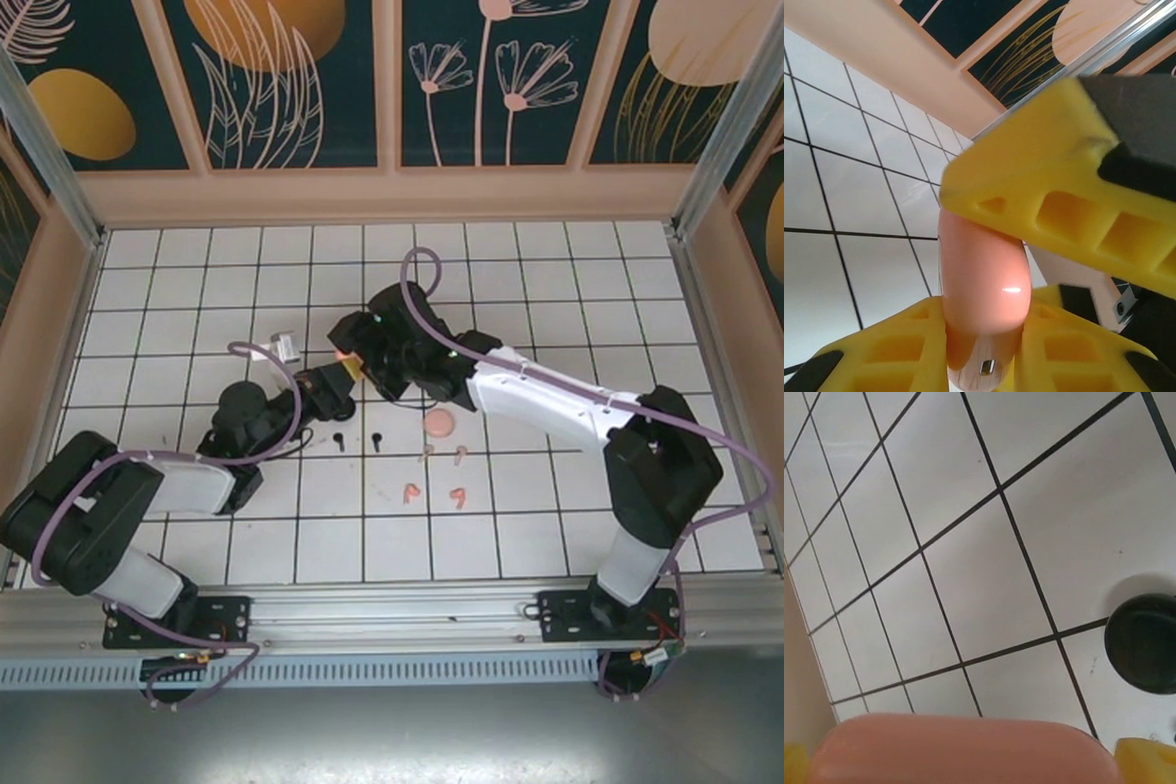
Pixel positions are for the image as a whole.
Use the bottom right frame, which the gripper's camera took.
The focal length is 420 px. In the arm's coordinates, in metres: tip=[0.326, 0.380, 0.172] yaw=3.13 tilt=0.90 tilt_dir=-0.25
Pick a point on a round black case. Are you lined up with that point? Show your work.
Round black case: at (1158, 643)
Going straight down, the gripper lands at: (959, 762)
Error right in the image ≈ -0.021 m (as if seen from straight overhead; perspective puts the point's pixel right of the landing spot)
Error up in the image ≈ -0.012 m (as if seen from straight overhead; perspective puts the point's pixel above the landing spot)
Image right, in the arm's axes = (cos(yaw), sin(yaw)) = (cos(3.13), sin(3.13)) = (-1.000, 0.012)
Image up, in the arm's axes = (-sin(yaw), cos(yaw)) = (-0.012, -1.000)
Move = error right × image right + error up × image up = -0.021 × (-1.000, 0.012) + (-0.012) × (-0.012, -1.000) = (0.021, 0.012) m
New position = tip + move = (0.326, 0.380) + (0.021, 0.012) = (0.347, 0.392) m
Length of the move = √(0.021² + 0.012²) = 0.024 m
Lined up (within 0.02 m)? 0.024 ≥ 0.02, so no
